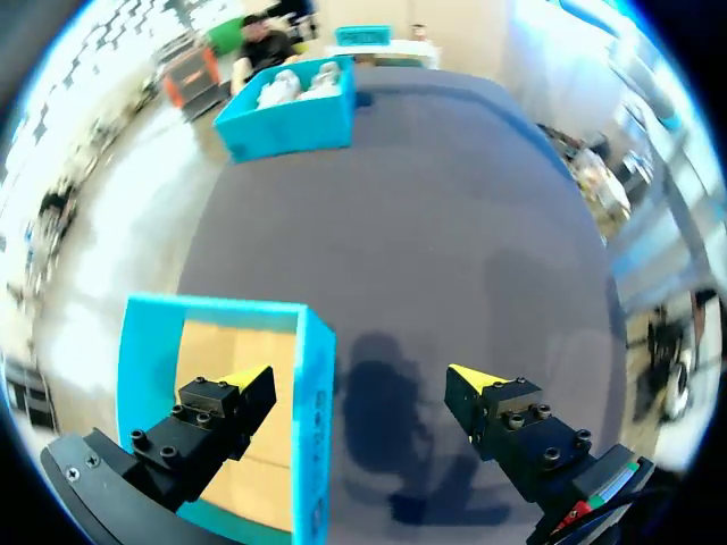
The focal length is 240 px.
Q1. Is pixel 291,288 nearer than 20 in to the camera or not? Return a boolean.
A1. True

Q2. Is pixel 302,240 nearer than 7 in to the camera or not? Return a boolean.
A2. False

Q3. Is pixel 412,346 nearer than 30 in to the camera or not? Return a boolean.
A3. True

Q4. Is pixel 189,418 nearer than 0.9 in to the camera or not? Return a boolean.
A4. False

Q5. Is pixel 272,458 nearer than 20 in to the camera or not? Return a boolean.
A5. True

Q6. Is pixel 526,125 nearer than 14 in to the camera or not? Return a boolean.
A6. False

